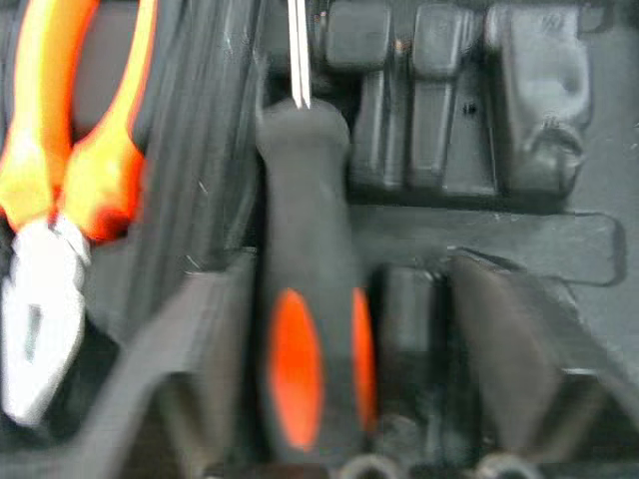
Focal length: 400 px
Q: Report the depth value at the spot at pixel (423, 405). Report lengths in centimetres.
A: It's about 9.3 cm away.
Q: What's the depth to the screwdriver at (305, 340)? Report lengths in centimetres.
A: Looks like 8.8 cm.
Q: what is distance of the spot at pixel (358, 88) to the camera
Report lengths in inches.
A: The spot at pixel (358, 88) sits about 4.6 in away.
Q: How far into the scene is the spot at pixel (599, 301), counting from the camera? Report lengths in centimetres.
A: 10.8 cm from the camera.
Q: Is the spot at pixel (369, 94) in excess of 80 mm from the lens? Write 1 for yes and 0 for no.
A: 1
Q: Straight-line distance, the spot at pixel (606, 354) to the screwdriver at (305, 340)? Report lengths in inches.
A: About 2.2 in apart.
